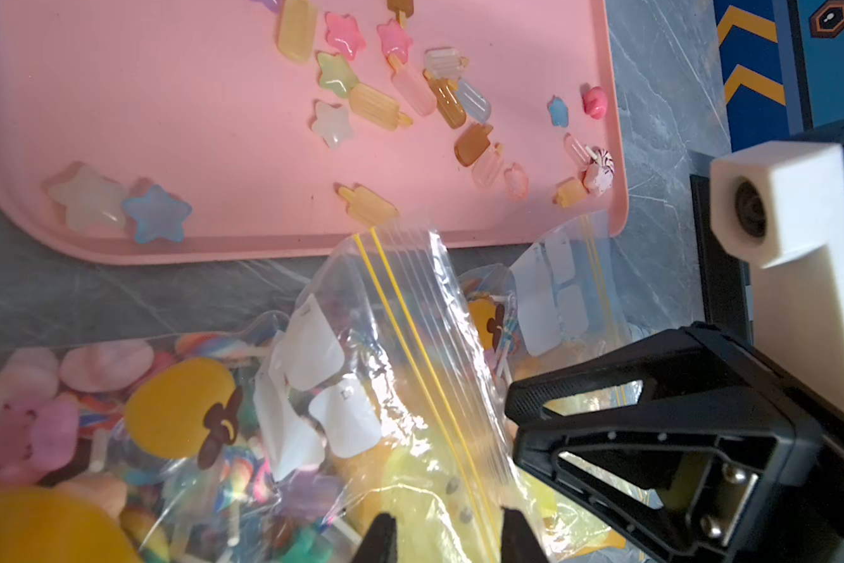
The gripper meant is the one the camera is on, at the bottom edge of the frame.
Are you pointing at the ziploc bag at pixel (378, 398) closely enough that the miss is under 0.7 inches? No
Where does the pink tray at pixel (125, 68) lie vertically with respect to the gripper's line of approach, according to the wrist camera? 3.4 inches up
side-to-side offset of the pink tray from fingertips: 4.8 inches left
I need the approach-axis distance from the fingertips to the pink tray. 4.5 inches
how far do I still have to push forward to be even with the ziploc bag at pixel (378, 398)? 2.2 inches
